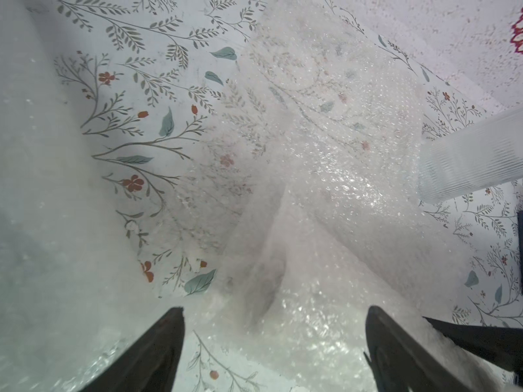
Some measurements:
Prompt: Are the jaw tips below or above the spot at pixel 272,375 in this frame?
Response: Above

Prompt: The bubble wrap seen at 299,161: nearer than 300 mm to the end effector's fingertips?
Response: Yes

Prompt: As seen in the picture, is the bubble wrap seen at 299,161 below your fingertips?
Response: No

